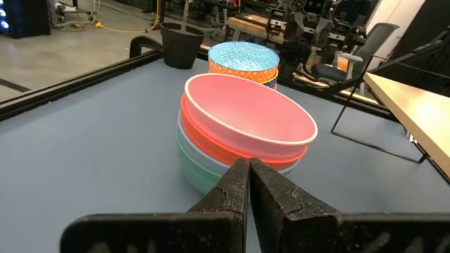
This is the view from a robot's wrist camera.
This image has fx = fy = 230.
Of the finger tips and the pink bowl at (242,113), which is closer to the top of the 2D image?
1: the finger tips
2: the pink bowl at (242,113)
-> 2
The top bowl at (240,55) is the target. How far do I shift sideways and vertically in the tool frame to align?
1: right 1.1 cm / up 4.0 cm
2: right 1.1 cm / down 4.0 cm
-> 1
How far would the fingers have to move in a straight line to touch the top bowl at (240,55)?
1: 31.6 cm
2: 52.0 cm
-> 1
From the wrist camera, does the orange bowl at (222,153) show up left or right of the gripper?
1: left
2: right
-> 1
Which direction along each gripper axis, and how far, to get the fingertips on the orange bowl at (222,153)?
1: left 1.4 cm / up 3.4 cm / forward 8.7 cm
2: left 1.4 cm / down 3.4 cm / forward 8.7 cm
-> 2
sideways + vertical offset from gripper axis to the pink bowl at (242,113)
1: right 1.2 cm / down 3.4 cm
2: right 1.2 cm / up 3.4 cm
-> 1
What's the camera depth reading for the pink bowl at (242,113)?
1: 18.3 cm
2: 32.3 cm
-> 2
